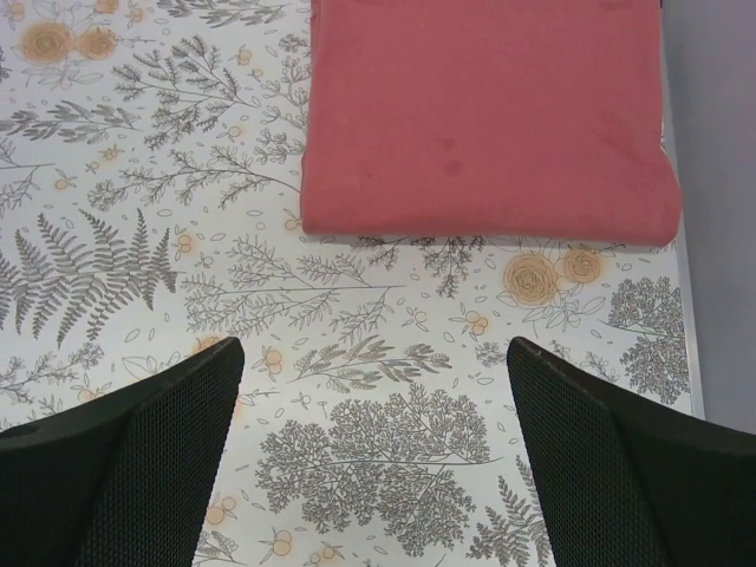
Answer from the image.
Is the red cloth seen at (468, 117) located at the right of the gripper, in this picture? Yes.
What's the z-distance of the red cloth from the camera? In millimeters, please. 331
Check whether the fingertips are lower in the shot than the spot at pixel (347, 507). No.
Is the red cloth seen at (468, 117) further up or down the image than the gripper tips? Up.
